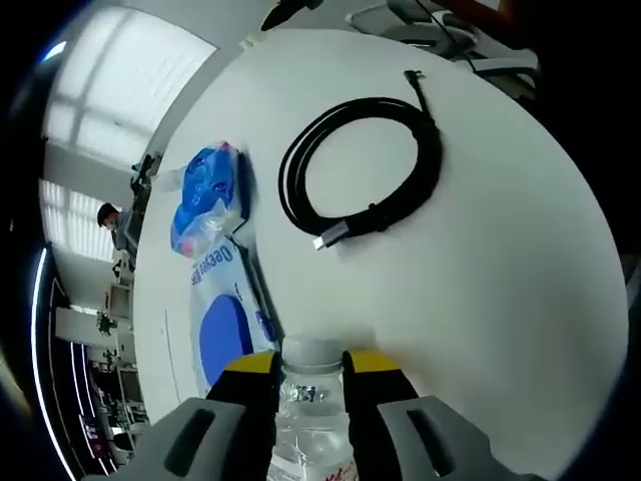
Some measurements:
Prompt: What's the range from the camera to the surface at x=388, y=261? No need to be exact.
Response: 12 centimeters from the camera.

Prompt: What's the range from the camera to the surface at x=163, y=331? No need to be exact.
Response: 33 centimeters from the camera.

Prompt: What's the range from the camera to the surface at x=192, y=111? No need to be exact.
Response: 87 centimeters from the camera.

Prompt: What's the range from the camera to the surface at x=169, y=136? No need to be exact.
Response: 161 centimeters from the camera.

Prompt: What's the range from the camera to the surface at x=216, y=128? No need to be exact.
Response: 39 centimeters from the camera.

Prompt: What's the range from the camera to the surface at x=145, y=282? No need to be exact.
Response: 50 centimeters from the camera.

